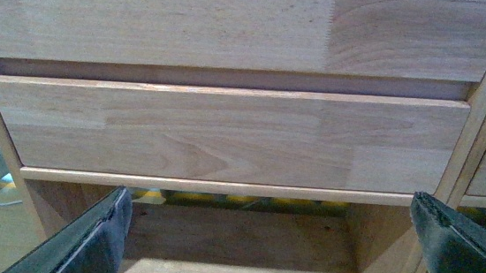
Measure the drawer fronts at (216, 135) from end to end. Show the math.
True size ≈ 54.1 cm
Endpoints: (7, 124), (451, 148)
Apparent size = √((451 - 7)² + (148 - 124)²) = 445 px
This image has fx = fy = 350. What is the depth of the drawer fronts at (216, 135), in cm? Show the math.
Depth = focal length × true size / apparent size = 350 × 54.1 / 445 = 42.6 cm
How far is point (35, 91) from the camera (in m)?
0.411
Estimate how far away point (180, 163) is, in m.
0.450
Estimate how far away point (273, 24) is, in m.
0.345
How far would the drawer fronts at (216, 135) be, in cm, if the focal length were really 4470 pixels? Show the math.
Depth = focal length × true size / apparent size = 4470 × 54.1 / 445 = 543.4 cm
